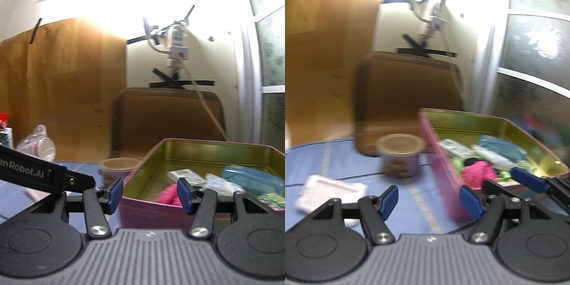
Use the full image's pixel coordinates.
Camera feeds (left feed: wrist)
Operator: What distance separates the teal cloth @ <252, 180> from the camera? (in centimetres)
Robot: approximately 29.0 cm
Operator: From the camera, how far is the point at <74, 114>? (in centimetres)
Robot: approximately 58.0 cm
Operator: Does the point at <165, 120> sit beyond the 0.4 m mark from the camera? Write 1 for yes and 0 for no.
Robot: 1
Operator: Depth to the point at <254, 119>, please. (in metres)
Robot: approximately 0.522 m
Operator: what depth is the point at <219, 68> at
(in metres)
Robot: approximately 0.544 m
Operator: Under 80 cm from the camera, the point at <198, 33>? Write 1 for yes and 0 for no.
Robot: 1
